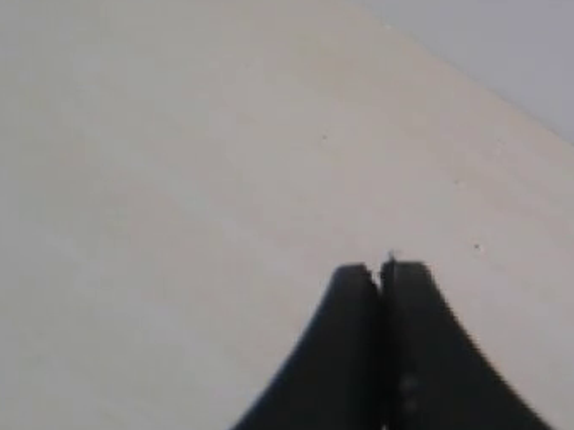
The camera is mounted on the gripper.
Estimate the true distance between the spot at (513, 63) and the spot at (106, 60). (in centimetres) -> 31 centimetres.
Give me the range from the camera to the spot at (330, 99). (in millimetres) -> 549 millimetres.
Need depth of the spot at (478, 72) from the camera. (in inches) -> 25 inches.
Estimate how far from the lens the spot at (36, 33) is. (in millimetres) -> 476 millimetres.
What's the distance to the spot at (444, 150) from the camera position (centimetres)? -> 56 centimetres.
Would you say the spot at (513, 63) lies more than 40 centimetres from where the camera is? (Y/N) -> Y.
